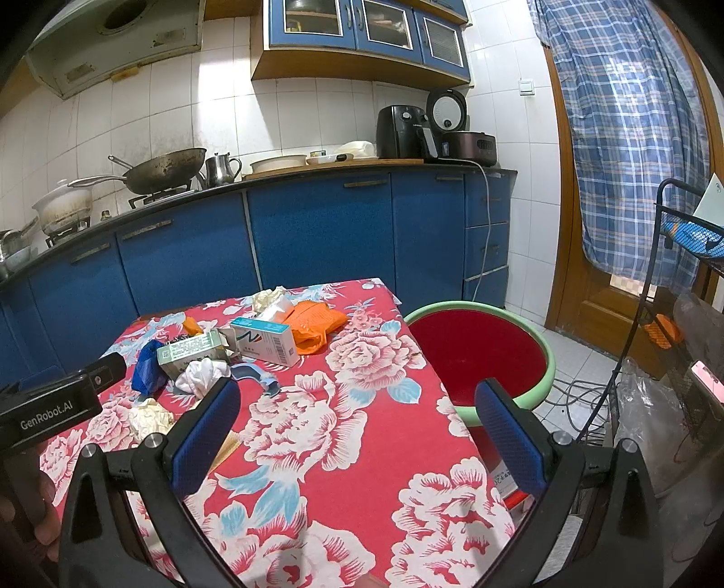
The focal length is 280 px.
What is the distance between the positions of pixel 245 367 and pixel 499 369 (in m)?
0.416

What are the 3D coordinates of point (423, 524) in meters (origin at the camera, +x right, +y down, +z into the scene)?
(0.042, 0.150, 0.137)

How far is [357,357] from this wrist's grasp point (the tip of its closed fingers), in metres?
0.200

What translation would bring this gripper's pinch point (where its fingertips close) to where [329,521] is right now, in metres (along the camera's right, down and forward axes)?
(-0.022, 0.116, 0.017)

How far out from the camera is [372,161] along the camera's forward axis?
31.43 inches

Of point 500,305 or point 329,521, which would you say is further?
point 500,305

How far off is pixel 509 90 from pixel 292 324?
1502 mm

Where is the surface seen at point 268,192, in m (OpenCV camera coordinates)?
(-0.249, -0.294, 0.690)

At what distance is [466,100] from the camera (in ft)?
3.921

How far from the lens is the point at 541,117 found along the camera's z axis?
887 millimetres

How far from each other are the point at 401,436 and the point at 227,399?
0.165 metres

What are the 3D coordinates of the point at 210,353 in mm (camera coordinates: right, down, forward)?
(-174, 63, 287)

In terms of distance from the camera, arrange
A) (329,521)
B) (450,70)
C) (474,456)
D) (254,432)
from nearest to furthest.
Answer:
(329,521), (474,456), (254,432), (450,70)

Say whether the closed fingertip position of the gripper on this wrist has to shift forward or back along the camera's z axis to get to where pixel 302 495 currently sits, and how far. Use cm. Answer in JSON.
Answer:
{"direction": "forward", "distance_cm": 3.8}

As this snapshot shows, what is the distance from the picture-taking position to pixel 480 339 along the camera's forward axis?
0.460 m

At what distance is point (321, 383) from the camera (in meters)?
0.284

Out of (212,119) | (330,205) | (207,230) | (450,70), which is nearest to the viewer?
(207,230)

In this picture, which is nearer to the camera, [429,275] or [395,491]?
[395,491]

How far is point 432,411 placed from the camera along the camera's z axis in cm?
23.4

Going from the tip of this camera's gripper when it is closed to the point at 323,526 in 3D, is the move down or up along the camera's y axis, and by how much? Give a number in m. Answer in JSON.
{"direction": "down", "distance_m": 0.119}

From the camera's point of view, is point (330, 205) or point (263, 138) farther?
point (263, 138)

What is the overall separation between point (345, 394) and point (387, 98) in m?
1.548

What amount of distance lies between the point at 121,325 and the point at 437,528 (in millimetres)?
850

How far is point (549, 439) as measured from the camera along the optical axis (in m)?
0.062

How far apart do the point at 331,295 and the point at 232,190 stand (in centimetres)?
42.1

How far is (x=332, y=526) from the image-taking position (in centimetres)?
14.3

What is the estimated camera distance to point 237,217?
2.202 ft
